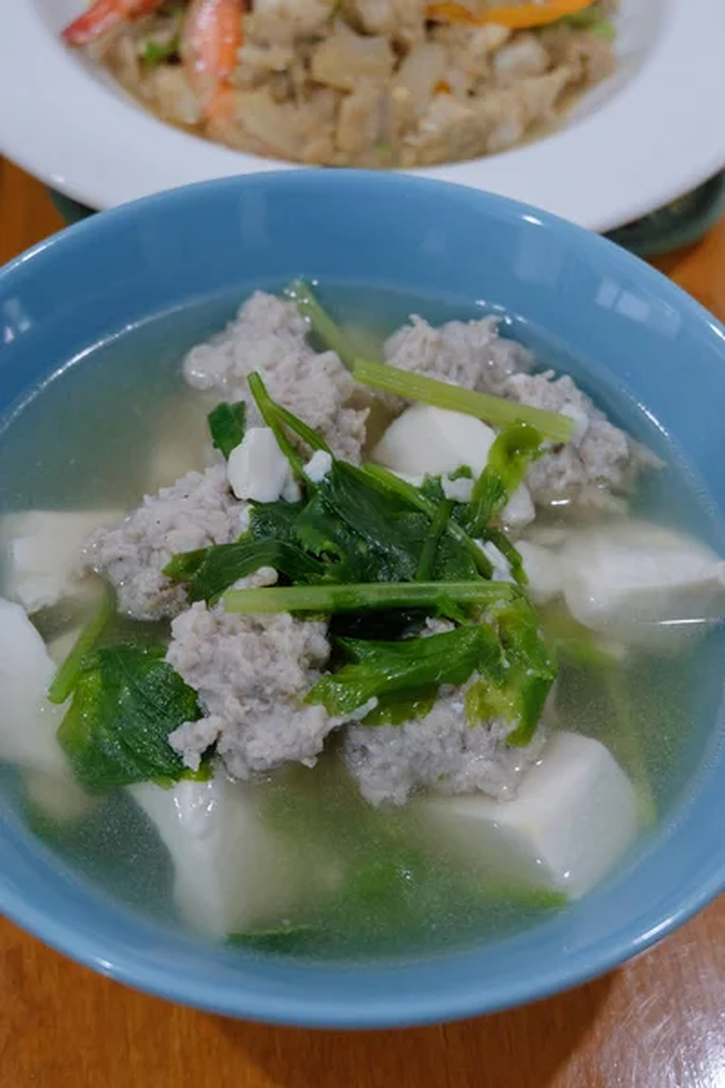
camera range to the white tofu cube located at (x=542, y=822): 11.0 in
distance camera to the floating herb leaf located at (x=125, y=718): 11.2 in
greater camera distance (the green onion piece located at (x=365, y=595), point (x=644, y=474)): point (x=644, y=474)
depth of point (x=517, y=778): 11.4 in
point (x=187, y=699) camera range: 11.3 in
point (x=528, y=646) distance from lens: 11.5 in
